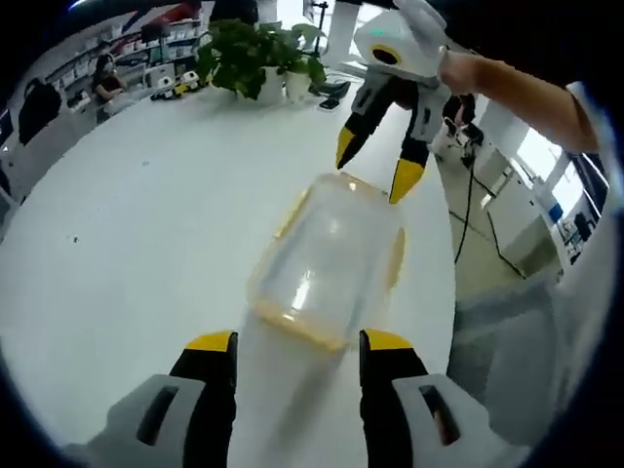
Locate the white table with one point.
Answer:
(127, 243)

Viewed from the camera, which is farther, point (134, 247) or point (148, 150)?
point (148, 150)

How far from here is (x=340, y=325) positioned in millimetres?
204

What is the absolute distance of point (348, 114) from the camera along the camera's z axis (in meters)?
0.564

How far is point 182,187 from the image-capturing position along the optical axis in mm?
273

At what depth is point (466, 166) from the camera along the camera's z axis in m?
2.746

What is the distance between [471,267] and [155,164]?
211.8cm

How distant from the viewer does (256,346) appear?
0.176 meters

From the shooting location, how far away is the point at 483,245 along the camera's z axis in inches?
63.85

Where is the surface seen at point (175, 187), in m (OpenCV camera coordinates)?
(-0.209, -0.076, 0.271)

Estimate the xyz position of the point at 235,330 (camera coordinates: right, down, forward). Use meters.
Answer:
(-0.072, 0.093, 0.181)

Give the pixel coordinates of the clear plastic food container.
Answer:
[332, 258]

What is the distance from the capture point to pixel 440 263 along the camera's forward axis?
0.281 meters

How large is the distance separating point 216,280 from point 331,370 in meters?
0.153

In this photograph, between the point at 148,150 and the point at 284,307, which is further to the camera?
the point at 148,150

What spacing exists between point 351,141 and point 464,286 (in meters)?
1.709

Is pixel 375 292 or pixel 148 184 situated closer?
pixel 375 292

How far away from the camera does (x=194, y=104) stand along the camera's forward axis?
0.475 meters

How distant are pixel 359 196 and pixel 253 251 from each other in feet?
0.635
